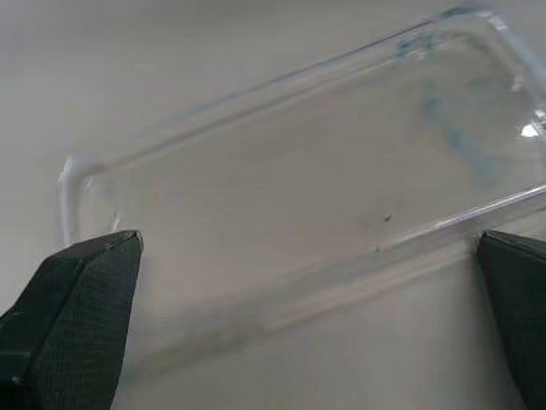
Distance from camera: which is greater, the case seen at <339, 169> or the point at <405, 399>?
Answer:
The case seen at <339, 169>
